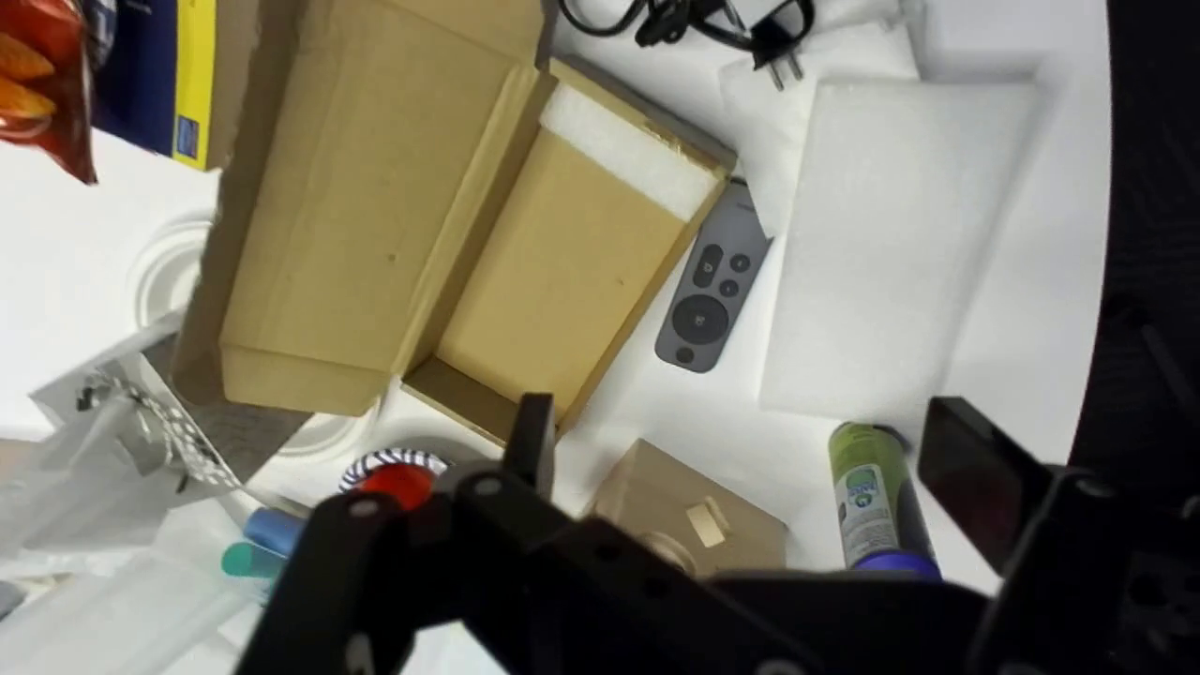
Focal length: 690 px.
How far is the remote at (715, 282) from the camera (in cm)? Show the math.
Physical size: about 13.0 cm
Edge pixels: (679, 367), (751, 199)
Apparent size = sqrt((751 - 679)^2 + (367 - 199)^2) = 183 px
Distance = focal length * physical size / apparent size = 690 * 13.0 / 183 = 49.0 cm
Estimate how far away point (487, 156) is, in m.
0.409
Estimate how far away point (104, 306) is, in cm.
57.7
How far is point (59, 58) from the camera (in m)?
0.370
